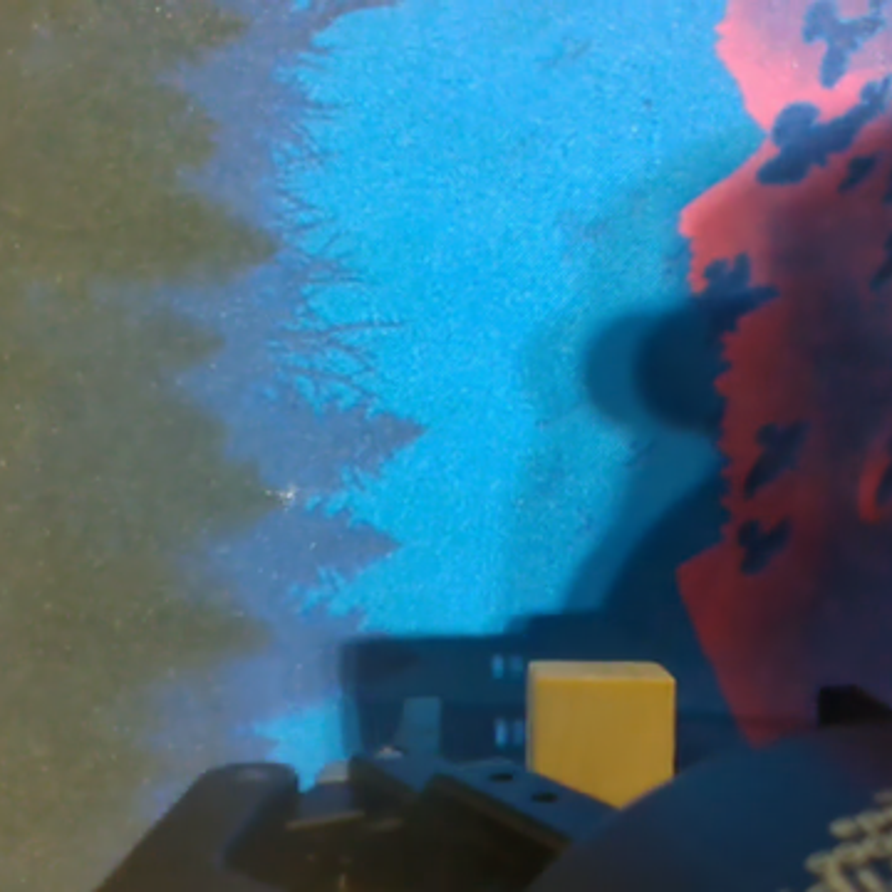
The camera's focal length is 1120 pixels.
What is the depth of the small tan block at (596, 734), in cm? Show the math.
Real size ≈ 2.6 cm
Endpoints: (529, 734), (672, 734)
Size in pixels = 672 − 529 = 143 px
Distance from the camera = focal length × real size ÷ size in pixels = 1120 × 2.6 ÷ 143 = 20.4 cm
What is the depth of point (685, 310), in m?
0.241
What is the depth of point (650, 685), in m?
0.200
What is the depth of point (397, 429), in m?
0.240
